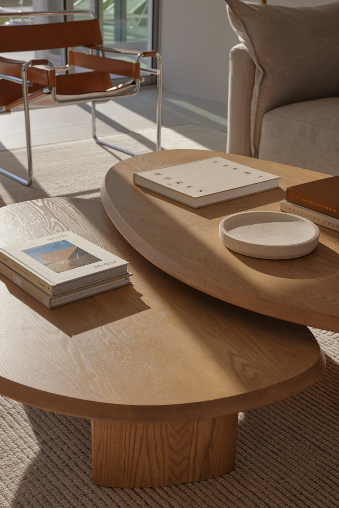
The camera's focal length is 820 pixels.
Need depth of the surface at (232, 291) from the camera. I need it in feet. A rough figure will do. -> Estimated at 6 ft.
Need depth of the round ceramic dish from the camera. I need it in feet. A rough figure will do. -> Estimated at 6 ft.
Need depth of the cylindrical wooden table base from the camera. I need it in feet. A rough figure will do. -> Estimated at 6 ft.
Need depth of the book with beige cover seen at (206, 181) from the camera. I need it in feet. A rough figure will do. -> Estimated at 7 ft.
Need depth of the surface at (91, 398) from the camera. I need it in feet. A rough figure will do. -> Estimated at 5 ft.
Need depth of the surface at (241, 190) from the camera. I need it in feet. A rough figure will do. -> Estimated at 7 ft.
